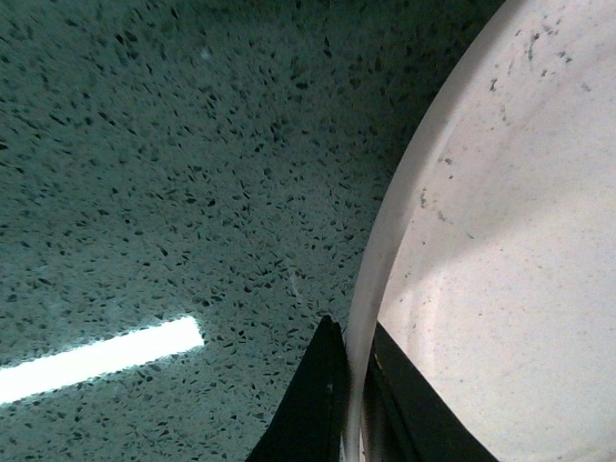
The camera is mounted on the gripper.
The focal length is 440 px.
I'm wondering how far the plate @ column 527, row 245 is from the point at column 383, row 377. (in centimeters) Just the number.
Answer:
7.5
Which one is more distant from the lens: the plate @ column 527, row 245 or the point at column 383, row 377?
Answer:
plate @ column 527, row 245
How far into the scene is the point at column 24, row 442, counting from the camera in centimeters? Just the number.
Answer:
14.9
